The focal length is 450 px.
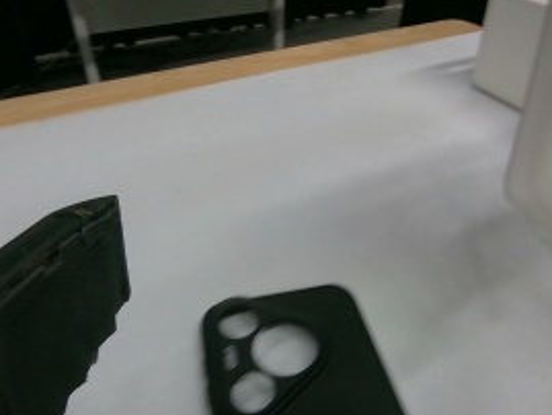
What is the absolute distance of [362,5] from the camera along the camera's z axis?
8.395ft

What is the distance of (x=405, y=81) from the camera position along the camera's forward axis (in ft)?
1.469

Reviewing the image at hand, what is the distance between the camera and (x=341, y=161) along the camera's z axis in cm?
33.4

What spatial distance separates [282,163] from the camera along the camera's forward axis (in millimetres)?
333

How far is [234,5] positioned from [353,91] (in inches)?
60.48

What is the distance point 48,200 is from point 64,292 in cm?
25.6

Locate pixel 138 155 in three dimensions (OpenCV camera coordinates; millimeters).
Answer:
(-102, -39, 340)

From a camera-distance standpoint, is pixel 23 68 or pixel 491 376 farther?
pixel 23 68

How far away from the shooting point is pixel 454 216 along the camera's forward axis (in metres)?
0.286

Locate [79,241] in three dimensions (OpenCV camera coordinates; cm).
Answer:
(-3.2, 0.5, 7.5)

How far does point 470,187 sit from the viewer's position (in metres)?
0.309

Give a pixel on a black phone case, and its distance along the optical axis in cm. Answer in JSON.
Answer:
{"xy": [300, 385], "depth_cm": 18.6}

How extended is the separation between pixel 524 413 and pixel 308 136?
243 millimetres

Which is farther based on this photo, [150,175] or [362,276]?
[150,175]

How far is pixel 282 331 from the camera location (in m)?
0.212

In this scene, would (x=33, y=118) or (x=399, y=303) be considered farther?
(x=33, y=118)

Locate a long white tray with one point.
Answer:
[528, 46]

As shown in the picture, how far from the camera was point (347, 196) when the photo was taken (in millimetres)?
302

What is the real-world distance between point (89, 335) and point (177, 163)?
264 millimetres
